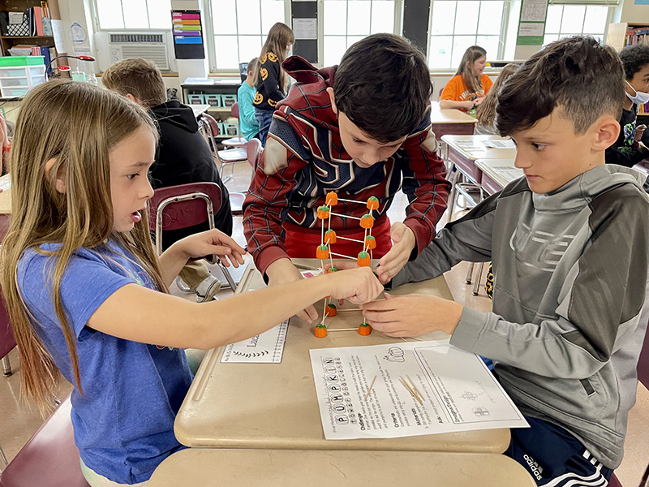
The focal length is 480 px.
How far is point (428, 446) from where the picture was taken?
2.37ft

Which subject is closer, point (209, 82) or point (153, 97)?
point (153, 97)

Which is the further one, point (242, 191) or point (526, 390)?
point (242, 191)

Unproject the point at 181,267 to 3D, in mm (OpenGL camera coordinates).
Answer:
(-407, -68, -1360)

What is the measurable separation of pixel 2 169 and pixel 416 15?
5.32 meters

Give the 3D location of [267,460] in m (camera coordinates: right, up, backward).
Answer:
(-0.08, -0.32, -0.70)

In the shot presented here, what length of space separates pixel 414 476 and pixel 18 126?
0.90 m

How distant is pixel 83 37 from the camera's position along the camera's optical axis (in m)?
6.14

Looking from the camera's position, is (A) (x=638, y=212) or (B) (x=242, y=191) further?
(B) (x=242, y=191)

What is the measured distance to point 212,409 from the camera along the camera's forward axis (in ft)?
2.60

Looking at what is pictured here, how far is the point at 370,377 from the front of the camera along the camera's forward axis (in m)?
0.87

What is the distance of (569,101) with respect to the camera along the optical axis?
0.93m

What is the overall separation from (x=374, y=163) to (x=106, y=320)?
748mm

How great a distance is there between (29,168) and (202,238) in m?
0.48

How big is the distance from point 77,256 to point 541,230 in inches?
36.7

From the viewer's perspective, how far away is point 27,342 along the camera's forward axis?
910mm

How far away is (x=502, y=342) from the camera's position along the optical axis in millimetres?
917

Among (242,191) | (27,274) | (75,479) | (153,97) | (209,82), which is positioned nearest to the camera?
(27,274)

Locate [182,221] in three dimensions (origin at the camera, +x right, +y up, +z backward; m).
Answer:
(-0.70, 0.11, -2.38)

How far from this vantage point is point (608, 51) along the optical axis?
95cm

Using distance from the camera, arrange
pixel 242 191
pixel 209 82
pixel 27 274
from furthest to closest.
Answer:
pixel 209 82, pixel 242 191, pixel 27 274

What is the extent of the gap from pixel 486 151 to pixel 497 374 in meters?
2.28

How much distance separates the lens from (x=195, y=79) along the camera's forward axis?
6.32 m
